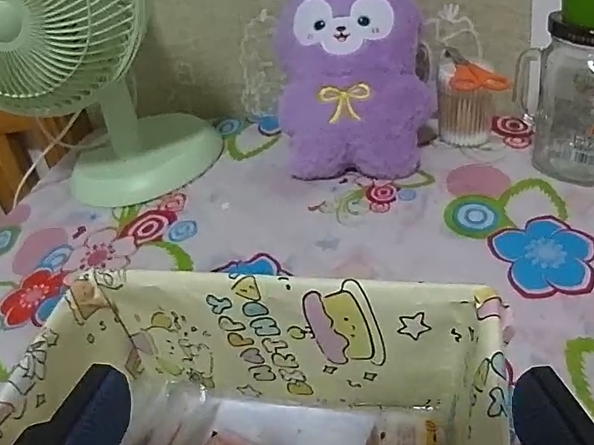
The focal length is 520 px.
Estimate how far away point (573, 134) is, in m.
0.388
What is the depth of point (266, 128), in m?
0.569
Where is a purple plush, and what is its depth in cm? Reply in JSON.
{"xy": [354, 104], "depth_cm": 42.9}
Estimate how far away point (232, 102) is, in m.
0.602
